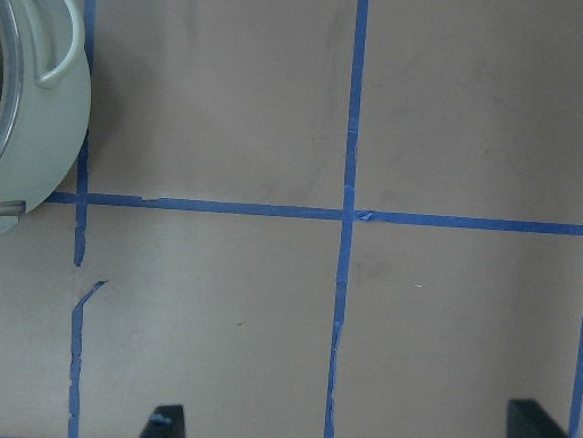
* **end effector advance needed to reach the pot at pixel (18,139):** 20.5 centimetres
* **the pot at pixel (18,139) left/right of gripper:** left
* **Vertical TCP aim correction toward the pot at pixel (18,139) (wrist cam):** up
